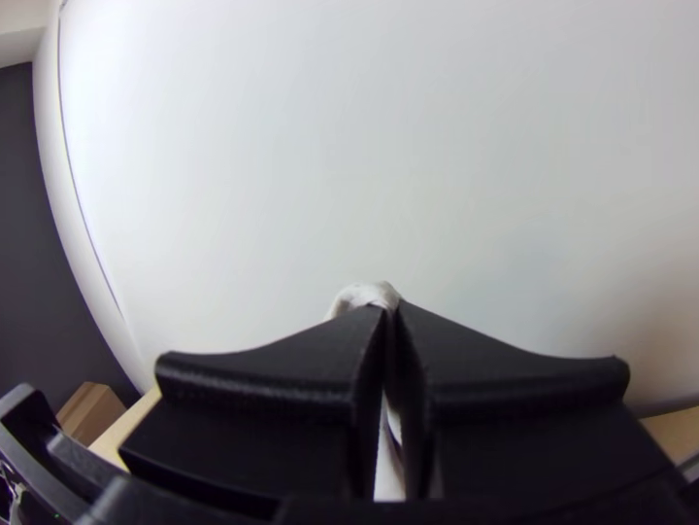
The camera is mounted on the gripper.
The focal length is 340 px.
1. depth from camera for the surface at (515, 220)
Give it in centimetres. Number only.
33.1
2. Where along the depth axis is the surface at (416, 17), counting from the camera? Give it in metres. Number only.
0.273
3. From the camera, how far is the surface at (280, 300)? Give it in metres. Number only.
0.538
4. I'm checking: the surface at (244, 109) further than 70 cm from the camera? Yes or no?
No
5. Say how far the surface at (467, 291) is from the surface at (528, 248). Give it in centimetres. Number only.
9.4
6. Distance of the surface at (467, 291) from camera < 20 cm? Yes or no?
No
